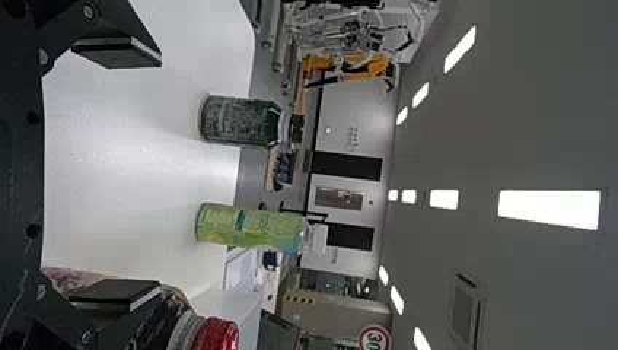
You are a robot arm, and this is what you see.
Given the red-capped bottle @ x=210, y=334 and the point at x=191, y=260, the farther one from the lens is the point at x=191, y=260.
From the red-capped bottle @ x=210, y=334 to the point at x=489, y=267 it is 393 cm.
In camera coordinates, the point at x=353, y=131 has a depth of 1064 cm.
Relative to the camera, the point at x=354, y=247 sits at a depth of 1055 cm.
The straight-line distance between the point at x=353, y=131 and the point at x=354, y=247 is 387 cm.
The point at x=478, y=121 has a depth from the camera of 429 cm.
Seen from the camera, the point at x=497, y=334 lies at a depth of 305 cm.
